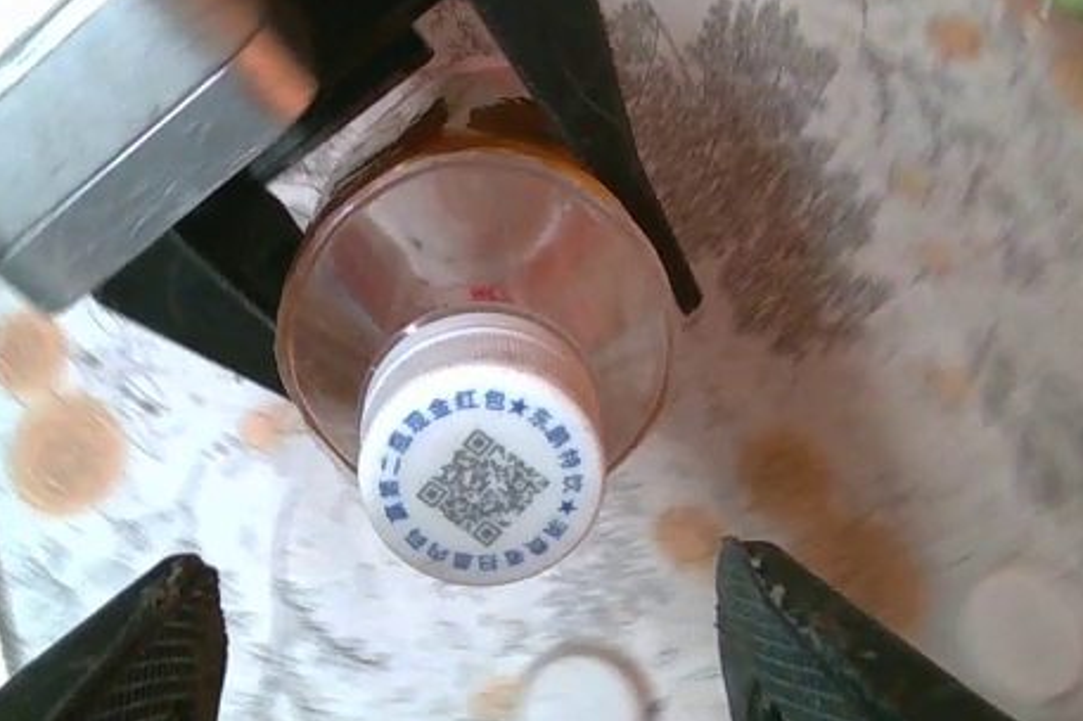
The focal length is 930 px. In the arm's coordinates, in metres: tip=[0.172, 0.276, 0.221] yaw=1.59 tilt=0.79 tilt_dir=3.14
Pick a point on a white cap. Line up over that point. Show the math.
White cap: pixel (482, 477)
Going straight down, the gripper lands at: (467, 592)
Gap right in the image ≈ 0.002 m
Gap up in the image ≈ 0.013 m
Image right, in the arm's axes = (cos(yaw), sin(yaw)) = (cos(1.59), sin(1.59)) = (-0.019, 1.000)
Image up, in the arm's axes = (-sin(yaw), cos(yaw)) = (-1.000, -0.019)
Move = gap right · image right + gap up · image up = 0.002 · (-0.019, 1.000) + 0.013 · (-1.000, -0.019) = (-0.013, 0.002) m
New position = tip + move = (0.172, 0.276) + (-0.013, 0.002) = (0.159, 0.278) m
Length of the move = √((-0.013)² + 0.002²) = 0.013 m
Lined up before moving (within 0.02 m)? 0.013 < 0.02, so yes
